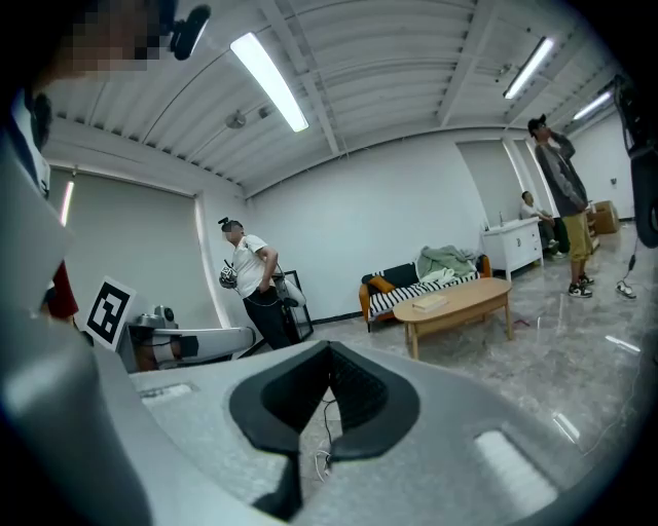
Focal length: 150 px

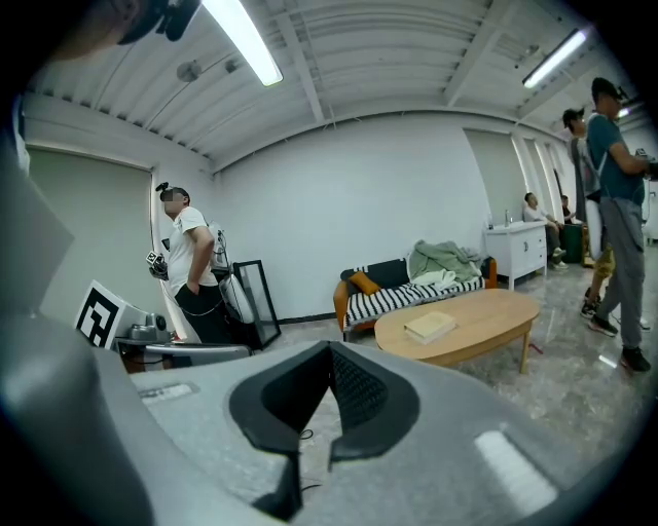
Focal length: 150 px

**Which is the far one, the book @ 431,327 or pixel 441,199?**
Pixel 441,199.

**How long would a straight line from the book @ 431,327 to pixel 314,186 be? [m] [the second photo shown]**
2.04 m.

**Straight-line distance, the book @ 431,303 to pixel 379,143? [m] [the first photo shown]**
2.81 m.

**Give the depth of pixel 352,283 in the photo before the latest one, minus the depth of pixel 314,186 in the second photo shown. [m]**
0.50 m.

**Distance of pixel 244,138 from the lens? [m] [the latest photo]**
1.84 m.

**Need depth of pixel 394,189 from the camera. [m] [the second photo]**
1.87 m.

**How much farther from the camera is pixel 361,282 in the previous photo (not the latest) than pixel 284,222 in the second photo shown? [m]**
0.37 m.

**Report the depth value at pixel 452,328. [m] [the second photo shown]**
0.63 m.

